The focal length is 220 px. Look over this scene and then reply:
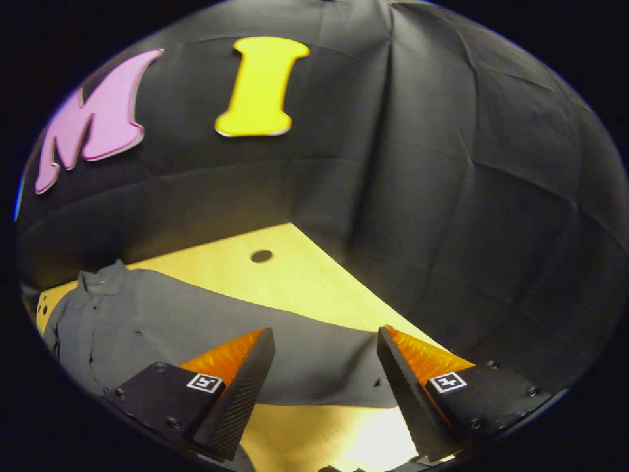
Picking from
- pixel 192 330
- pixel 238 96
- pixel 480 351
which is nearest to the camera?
pixel 192 330

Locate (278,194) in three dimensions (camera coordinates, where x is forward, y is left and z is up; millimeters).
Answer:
(569, 102, 131)

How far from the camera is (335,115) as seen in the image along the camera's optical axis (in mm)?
494

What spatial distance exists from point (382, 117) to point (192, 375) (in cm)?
72.2

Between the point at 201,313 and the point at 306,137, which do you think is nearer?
the point at 201,313

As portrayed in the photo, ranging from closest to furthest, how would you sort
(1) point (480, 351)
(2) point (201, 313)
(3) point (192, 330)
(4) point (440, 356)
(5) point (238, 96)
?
(4) point (440, 356), (3) point (192, 330), (2) point (201, 313), (5) point (238, 96), (1) point (480, 351)

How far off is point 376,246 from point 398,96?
545 mm

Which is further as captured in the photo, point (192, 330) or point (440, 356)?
point (192, 330)

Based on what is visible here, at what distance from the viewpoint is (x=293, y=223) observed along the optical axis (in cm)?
66.1

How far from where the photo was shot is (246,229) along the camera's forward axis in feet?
1.939

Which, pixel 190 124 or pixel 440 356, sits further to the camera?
pixel 190 124

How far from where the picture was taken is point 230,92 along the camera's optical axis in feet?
1.052

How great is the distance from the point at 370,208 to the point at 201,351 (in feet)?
1.906

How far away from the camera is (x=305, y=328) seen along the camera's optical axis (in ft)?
0.870

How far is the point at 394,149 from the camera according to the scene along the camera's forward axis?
1.711 ft

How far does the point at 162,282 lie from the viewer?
352 mm

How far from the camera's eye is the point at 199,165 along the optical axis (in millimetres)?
400

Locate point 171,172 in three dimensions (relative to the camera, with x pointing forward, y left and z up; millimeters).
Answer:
(371, 319, 162)

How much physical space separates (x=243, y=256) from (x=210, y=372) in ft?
1.322

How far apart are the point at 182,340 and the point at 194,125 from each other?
17.78 inches

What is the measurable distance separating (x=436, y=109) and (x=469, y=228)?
39.6 centimetres

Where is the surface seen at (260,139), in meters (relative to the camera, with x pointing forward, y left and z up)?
(0.438, 0.129, 0.257)

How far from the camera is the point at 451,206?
1.525 ft
